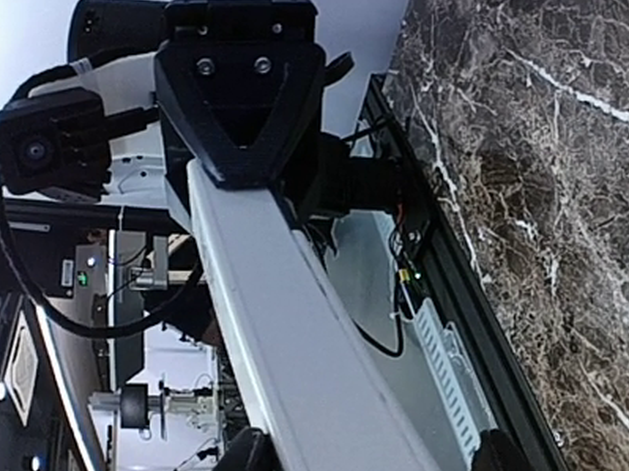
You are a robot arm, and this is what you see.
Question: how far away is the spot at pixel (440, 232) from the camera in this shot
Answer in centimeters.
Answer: It's 54.0 cm away.

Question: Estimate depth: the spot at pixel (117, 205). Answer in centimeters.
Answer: Depth: 86.1 cm.

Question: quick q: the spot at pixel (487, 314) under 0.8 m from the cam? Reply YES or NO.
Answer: YES

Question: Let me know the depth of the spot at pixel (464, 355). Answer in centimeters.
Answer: Roughly 48.2 cm from the viewpoint.

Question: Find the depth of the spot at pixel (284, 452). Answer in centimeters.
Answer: Roughly 8.6 cm.

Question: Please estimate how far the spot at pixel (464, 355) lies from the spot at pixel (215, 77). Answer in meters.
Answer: It's about 0.379 m.

